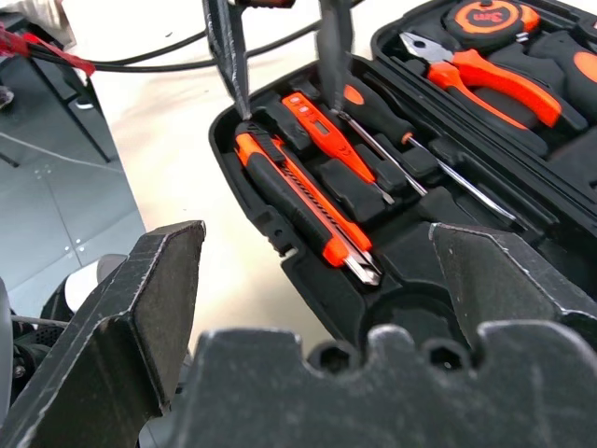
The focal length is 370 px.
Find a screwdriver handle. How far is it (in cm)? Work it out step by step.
Pixel: (366, 106)
Edge pixels: (366, 125), (385, 102)
Apparent span = √((385 - 366)² + (125 - 102)²) = 30 px
Real span ≈ 2.1 cm
Depth = focal length × real span / apparent span = 370 × 2.1 / 30 = 25.9 cm
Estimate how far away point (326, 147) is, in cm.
25.2
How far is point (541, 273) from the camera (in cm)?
6.5
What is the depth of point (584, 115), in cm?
23.1
